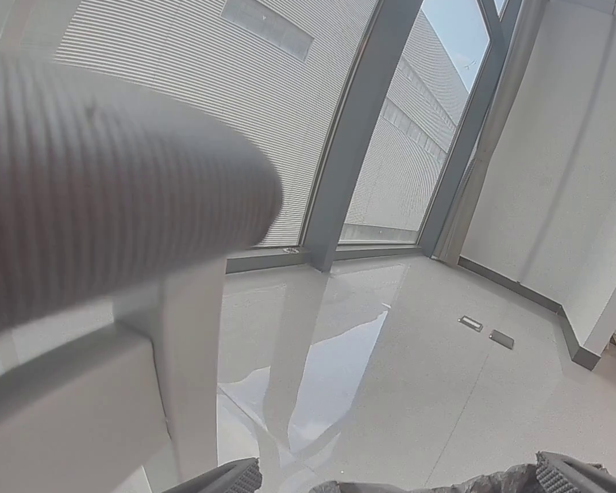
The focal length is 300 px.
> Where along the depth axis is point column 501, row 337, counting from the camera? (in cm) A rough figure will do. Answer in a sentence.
The range from the camera to point column 501, row 337 is 113 centimeters.
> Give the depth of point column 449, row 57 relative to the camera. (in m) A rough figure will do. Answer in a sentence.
Point column 449, row 57 has a depth from the camera of 1.75 meters.
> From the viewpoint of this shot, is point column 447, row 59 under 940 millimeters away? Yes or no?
No.
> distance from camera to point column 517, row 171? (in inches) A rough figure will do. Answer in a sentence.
Point column 517, row 171 appears at a camera distance of 87 inches.
